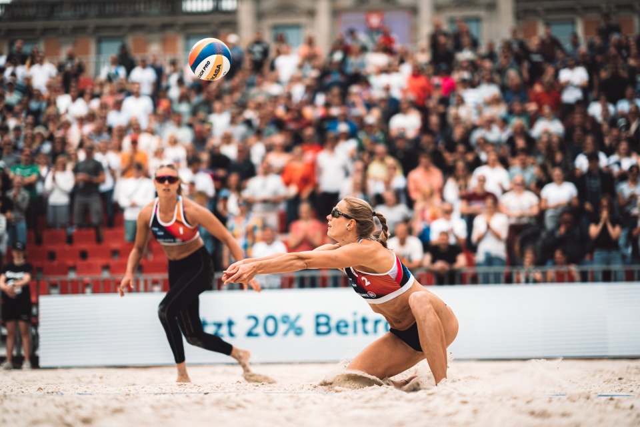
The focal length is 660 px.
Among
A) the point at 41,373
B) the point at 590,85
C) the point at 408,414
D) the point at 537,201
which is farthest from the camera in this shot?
the point at 590,85

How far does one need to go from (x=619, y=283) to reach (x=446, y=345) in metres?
5.14

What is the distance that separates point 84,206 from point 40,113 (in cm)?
383

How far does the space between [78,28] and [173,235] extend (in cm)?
2604

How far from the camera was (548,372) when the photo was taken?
6082mm

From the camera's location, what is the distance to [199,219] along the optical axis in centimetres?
711

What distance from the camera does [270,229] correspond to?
10.7m

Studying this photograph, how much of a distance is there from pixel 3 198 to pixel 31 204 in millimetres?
1020

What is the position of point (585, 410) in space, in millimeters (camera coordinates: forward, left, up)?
(4707, -1887, -1403)

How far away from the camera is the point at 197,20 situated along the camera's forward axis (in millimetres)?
29328

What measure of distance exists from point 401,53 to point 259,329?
910 cm

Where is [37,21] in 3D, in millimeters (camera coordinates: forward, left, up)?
(29203, 12504, 8468)

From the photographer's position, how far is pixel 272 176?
12117 millimetres

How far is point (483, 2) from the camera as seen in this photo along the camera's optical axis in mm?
27062

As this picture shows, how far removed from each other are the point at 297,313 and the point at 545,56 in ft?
31.7

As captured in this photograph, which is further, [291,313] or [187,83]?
[187,83]

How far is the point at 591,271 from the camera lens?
33.1 feet

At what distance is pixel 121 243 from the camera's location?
12.2 m

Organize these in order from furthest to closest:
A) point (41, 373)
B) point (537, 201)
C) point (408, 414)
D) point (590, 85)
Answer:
point (590, 85)
point (537, 201)
point (41, 373)
point (408, 414)

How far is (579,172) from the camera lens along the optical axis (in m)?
11.6

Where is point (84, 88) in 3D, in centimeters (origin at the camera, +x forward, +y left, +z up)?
(1658, 591, 314)

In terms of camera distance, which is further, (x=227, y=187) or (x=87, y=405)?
(x=227, y=187)

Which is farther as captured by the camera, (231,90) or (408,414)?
(231,90)
